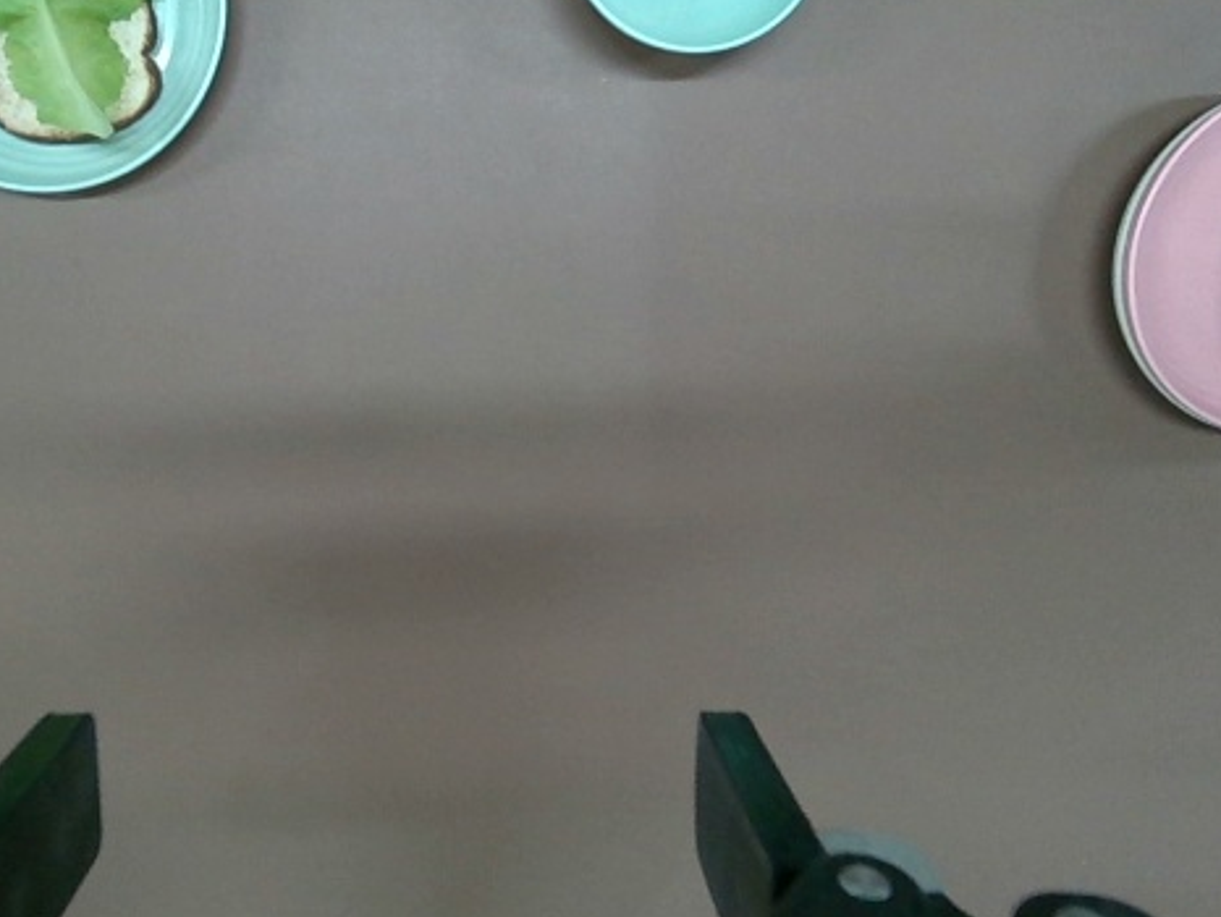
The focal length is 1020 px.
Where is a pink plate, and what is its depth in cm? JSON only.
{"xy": [1203, 255], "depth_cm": 57.0}
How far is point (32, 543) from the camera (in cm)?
58.6
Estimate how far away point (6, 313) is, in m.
0.57
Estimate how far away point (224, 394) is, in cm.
57.6
